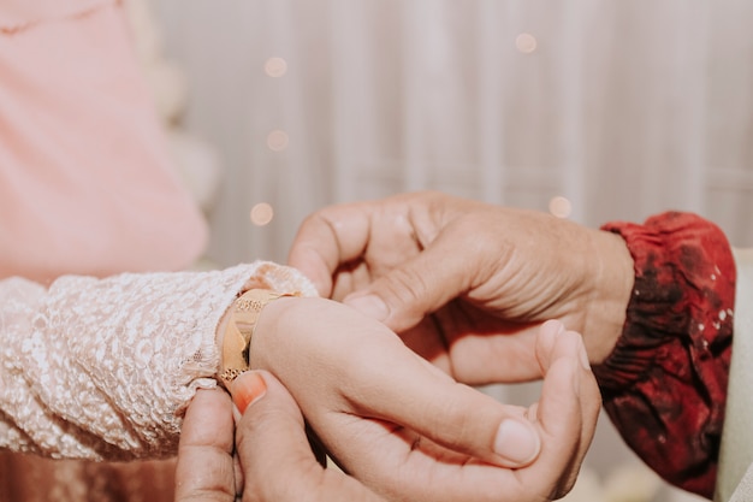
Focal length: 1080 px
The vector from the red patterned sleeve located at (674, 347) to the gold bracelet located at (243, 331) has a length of 232 mm.
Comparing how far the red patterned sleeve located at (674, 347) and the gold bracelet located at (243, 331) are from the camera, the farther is the red patterned sleeve.
